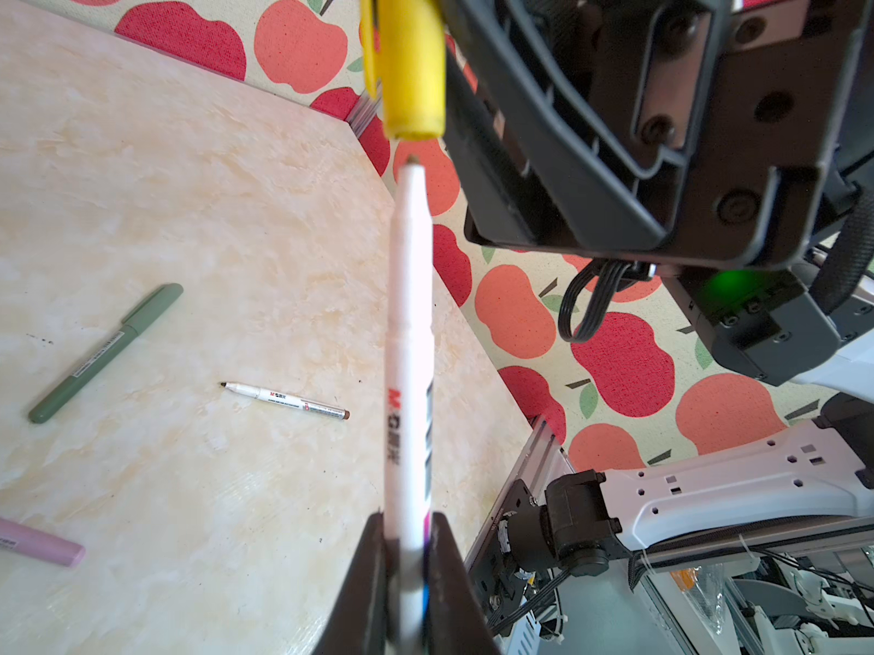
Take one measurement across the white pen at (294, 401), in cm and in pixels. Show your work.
Physical size: about 13.1 cm
Opposite edges: (219, 383), (349, 415)
Apparent size = sqrt((349 - 219)^2 + (415 - 383)^2) = 134 px
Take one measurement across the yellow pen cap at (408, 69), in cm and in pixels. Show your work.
Physical size: about 1.1 cm
Opposite edges: (378, 69), (444, 70)
Apparent size = sqrt((444 - 378)^2 + (70 - 69)^2) = 66 px
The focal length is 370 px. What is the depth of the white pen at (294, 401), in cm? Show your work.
Distance = focal length * physical size / apparent size = 370 * 13.1 / 134 = 36.2 cm
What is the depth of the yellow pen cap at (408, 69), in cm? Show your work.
Distance = focal length * physical size / apparent size = 370 * 1.1 / 66 = 6.2 cm
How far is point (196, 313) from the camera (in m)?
0.341
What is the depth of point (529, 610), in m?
0.413
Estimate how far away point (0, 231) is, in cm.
26.6
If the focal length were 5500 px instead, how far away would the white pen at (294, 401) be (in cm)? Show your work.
Distance = focal length * physical size / apparent size = 5500 * 13.1 / 134 = 537.7 cm
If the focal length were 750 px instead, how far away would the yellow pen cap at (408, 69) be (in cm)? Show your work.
Distance = focal length * physical size / apparent size = 750 * 1.1 / 66 = 12.5 cm
